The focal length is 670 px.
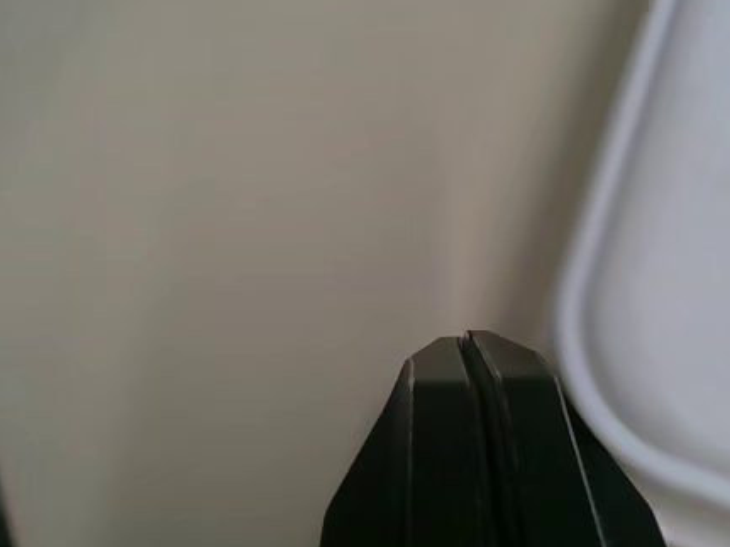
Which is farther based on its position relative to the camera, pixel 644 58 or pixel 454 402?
pixel 644 58

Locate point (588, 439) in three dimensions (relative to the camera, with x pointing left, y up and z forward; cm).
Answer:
(-2.3, -1.7, 6.7)

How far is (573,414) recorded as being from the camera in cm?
6.8

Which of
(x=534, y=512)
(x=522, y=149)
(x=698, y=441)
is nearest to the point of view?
(x=534, y=512)

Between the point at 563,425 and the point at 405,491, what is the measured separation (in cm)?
1.8

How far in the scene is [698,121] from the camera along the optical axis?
0.364 feet

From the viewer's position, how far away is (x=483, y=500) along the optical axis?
0.196ft

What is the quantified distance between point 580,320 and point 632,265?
0.044ft

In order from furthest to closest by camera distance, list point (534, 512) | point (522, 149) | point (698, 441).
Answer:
point (522, 149) > point (698, 441) > point (534, 512)

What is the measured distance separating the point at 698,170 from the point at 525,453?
0.068 metres

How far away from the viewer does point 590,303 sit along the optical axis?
0.310 feet

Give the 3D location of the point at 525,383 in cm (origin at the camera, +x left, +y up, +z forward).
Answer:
(-1.7, -1.2, 6.9)

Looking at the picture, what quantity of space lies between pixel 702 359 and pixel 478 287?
3.5 cm

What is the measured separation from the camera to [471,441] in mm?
65

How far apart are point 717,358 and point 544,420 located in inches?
1.60

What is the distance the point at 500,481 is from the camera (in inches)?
2.40

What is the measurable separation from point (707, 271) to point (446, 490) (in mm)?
61

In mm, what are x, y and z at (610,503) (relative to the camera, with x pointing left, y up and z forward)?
(-23, -22, 60)

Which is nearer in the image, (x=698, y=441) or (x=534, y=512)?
(x=534, y=512)

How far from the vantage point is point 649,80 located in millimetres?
117

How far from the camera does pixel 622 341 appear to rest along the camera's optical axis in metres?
0.090

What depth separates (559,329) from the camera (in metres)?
0.093

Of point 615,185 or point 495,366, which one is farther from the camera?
point 615,185
